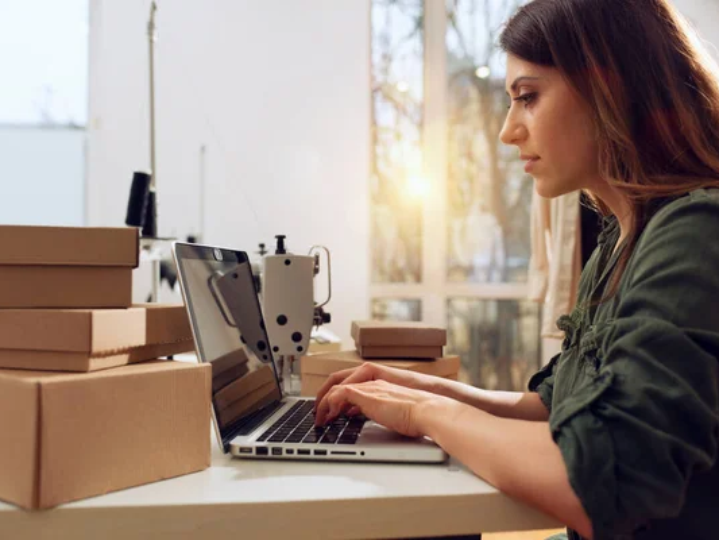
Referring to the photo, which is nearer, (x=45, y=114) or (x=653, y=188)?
(x=653, y=188)

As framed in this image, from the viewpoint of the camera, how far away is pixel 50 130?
372cm

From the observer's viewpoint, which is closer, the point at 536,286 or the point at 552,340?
the point at 536,286

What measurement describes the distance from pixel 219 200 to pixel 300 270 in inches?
85.1

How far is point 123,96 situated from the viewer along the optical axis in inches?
138

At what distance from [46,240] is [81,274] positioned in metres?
0.05

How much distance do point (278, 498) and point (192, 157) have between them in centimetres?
306

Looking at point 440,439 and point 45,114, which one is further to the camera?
point 45,114

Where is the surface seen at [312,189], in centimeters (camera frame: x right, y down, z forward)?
(-25, -43, 356)

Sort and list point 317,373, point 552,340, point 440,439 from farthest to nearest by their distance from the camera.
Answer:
1. point 552,340
2. point 317,373
3. point 440,439

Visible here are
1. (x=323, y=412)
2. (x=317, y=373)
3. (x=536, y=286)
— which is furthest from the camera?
(x=536, y=286)

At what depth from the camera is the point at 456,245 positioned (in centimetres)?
381

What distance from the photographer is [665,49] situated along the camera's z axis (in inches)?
32.8

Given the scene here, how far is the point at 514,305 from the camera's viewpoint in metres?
3.82

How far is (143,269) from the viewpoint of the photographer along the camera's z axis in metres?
3.26

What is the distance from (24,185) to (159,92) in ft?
3.15

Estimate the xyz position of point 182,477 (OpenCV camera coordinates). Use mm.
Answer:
(-206, 241, 784)

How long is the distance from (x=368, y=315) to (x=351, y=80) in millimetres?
1256

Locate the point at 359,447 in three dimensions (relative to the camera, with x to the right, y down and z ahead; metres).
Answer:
(0.00, 0.22, 0.83)

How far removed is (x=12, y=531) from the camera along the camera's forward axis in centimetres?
67

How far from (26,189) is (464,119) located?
2.48 m

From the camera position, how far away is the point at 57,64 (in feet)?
12.3

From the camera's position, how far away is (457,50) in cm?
385
